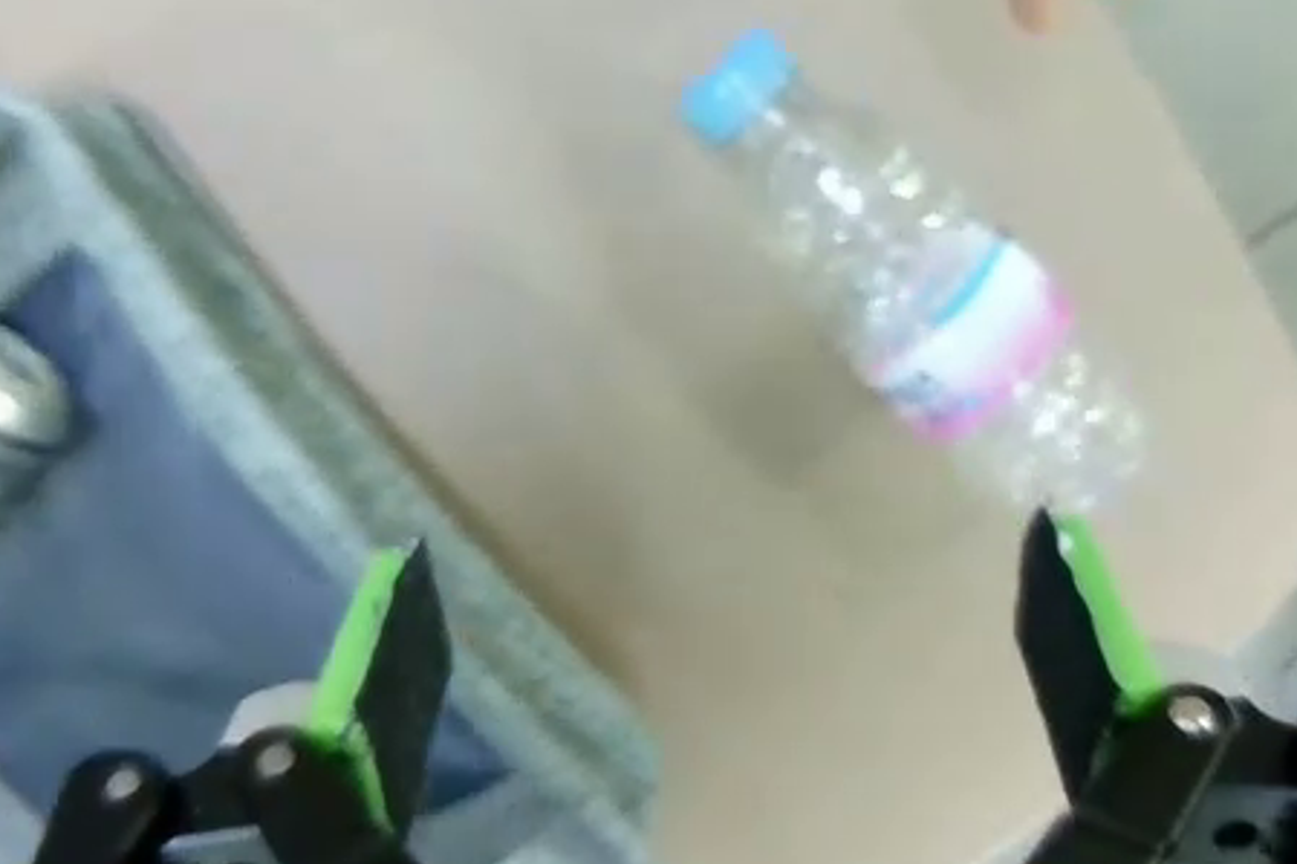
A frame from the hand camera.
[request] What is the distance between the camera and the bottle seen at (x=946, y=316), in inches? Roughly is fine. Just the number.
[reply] 11
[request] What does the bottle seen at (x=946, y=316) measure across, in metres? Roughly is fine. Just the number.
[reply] 0.05
